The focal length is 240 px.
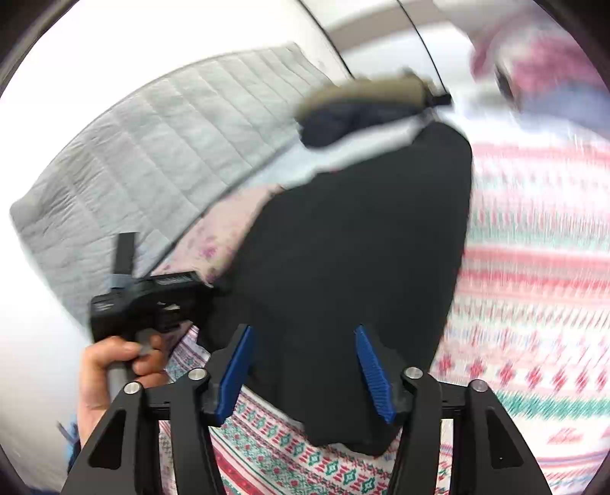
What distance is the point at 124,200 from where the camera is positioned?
1.853 ft

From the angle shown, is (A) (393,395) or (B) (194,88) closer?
(A) (393,395)

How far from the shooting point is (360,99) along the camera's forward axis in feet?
2.104

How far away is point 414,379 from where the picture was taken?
70mm

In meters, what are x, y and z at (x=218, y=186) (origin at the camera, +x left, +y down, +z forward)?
(0.308, -0.271, 0.759)

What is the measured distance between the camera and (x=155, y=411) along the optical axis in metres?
0.057

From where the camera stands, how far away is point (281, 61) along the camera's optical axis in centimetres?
99.0

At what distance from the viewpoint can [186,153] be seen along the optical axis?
693 mm

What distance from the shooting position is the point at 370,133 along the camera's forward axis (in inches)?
26.20

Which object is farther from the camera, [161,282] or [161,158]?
[161,158]

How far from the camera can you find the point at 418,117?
1.809 feet

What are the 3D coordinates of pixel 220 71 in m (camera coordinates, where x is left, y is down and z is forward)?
(0.396, -0.888, 0.770)

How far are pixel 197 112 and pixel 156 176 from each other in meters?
0.325

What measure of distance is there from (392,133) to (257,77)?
79.8cm

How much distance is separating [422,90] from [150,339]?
844mm

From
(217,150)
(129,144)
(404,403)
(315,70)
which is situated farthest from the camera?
(315,70)

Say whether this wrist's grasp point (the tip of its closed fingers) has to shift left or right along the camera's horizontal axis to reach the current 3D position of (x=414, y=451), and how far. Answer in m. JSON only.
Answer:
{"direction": "right", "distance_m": 0.027}

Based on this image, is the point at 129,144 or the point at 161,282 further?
the point at 129,144

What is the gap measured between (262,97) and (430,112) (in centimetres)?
77.0

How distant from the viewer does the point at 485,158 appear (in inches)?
12.79

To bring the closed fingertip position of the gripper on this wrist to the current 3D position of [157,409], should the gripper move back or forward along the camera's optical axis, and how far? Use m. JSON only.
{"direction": "back", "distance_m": 0.072}

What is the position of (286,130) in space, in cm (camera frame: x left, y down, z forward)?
(9.0, -61.4, 96.4)

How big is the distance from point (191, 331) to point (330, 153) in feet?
2.117

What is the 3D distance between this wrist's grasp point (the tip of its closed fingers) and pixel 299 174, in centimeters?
64.9

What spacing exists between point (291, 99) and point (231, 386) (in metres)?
1.284

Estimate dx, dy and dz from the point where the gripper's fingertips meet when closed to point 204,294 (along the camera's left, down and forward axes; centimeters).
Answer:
(10.1, -0.5, 8.6)

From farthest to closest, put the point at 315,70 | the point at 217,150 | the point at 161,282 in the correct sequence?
the point at 315,70
the point at 217,150
the point at 161,282
